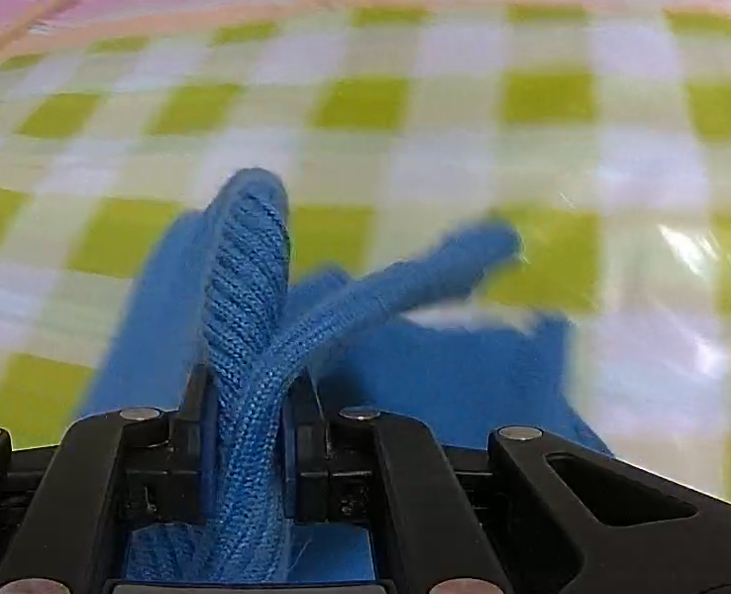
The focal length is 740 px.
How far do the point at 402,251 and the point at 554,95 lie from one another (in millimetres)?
135

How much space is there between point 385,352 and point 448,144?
147mm

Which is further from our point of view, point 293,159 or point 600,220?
point 293,159

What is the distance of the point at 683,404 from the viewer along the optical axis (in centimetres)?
27.5

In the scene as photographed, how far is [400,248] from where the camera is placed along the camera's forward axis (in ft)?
1.14

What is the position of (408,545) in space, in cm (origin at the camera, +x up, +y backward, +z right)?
(-2.4, -6.8, 0.5)

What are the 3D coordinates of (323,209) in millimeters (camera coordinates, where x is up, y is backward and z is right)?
(44, -372, -21)

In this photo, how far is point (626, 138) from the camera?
364mm

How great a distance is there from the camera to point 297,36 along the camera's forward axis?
48.9 centimetres

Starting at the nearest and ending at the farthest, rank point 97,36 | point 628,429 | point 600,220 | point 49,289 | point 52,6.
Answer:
point 628,429 → point 600,220 → point 49,289 → point 97,36 → point 52,6

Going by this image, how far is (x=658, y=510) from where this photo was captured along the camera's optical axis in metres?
0.08

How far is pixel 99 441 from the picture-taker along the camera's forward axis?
0.09 meters

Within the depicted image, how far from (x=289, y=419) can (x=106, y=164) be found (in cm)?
36.1

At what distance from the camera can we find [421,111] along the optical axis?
1.339ft

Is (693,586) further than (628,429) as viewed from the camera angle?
No

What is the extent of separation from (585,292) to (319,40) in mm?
270

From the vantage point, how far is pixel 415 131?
39.7cm
